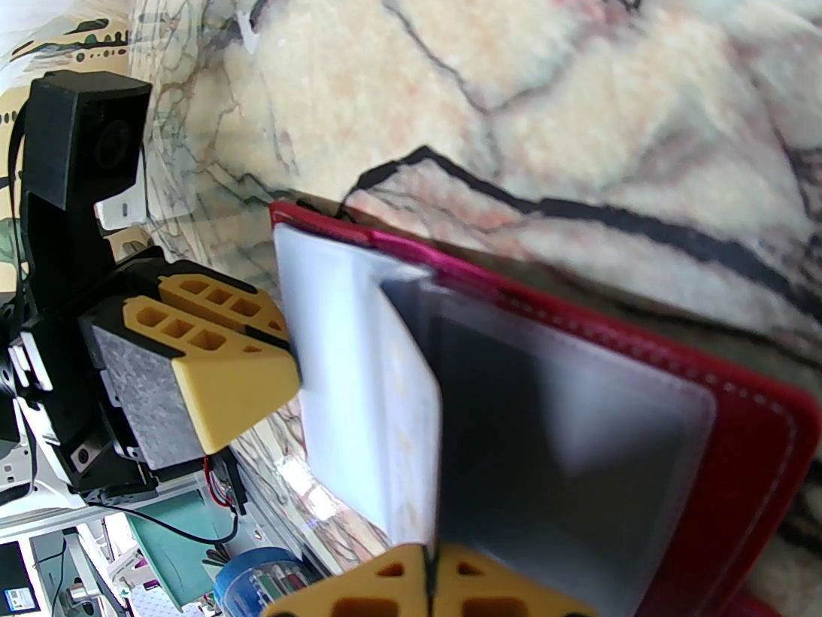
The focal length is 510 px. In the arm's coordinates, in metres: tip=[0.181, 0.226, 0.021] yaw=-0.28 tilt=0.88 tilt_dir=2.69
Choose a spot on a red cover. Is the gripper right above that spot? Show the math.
Red cover: at (767, 429)
Where the gripper would land: (487, 498)
Offset right in the picture ~ 0.047 m
Offset up in the picture ~ 0.040 m
Picture right, in the arm's axes = (cos(yaw), sin(yaw)) = (cos(-0.28), sin(-0.28)) = (0.961, -0.276)
Picture up, in the arm's axes = (-sin(yaw), cos(yaw)) = (0.276, 0.961)
Move = offset right * picture right + offset up * picture up = 0.047 * (0.961, -0.276) + 0.040 * (0.276, 0.961) = (0.056, 0.025) m
New position = tip + move = (0.181, 0.226) + (0.056, 0.025) = (0.237, 0.251) m
Length of the move = sqrt(0.056**2 + 0.025**2) = 0.061 m
Lined up (within 0.02 m)? 0.061 >= 0.02, so no
